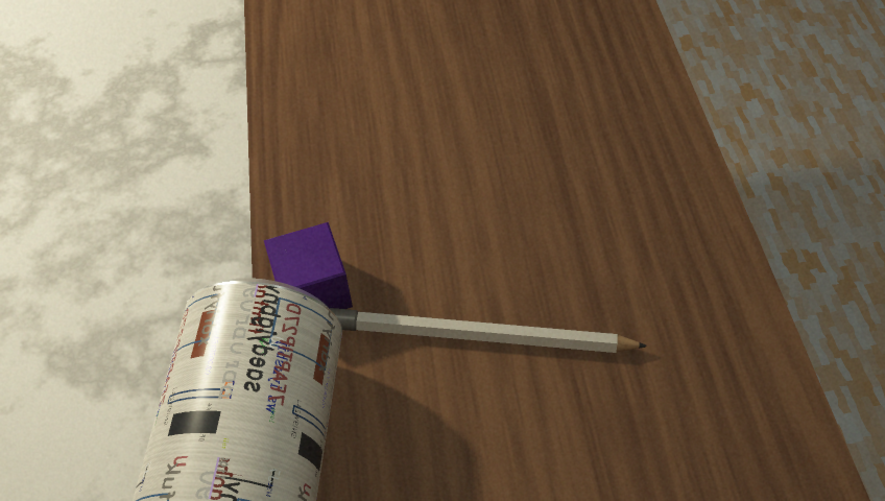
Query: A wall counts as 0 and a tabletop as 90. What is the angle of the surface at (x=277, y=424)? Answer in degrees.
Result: about 52 deg
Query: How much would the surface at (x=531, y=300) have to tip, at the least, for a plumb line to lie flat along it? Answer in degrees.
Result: about 90 deg
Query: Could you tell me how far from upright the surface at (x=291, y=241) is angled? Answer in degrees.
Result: about 90 deg
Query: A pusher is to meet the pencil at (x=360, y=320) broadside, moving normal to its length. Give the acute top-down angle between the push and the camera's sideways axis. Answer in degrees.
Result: about 82 deg
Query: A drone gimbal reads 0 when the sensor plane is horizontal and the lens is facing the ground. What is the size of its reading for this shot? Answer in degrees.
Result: about 34 deg
